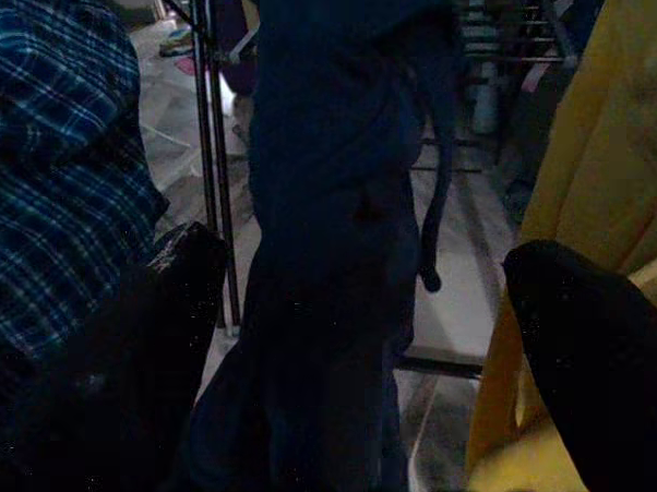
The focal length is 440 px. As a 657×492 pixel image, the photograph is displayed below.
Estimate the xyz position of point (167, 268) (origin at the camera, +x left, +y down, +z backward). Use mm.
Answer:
(28, 4, -76)

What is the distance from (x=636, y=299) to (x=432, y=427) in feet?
2.53

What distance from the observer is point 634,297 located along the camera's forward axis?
7.1cm

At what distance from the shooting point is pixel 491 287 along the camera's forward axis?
3.116ft

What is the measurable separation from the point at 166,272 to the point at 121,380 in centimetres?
2.2

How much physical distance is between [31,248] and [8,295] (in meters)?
0.03

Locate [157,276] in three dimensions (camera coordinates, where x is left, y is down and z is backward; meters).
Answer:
(0.028, 0.005, -0.074)

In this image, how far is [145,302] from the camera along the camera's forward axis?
0.07 metres

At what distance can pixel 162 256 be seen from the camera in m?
0.08

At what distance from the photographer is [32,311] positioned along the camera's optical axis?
23.3 centimetres

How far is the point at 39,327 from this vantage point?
0.24 metres

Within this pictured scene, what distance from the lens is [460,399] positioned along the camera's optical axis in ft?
2.61

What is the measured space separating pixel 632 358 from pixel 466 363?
82.7cm

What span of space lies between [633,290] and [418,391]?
2.600ft

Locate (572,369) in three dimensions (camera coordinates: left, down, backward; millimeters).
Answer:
(-42, 21, -76)

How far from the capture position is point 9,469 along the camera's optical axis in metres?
0.05

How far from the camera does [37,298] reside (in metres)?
0.23
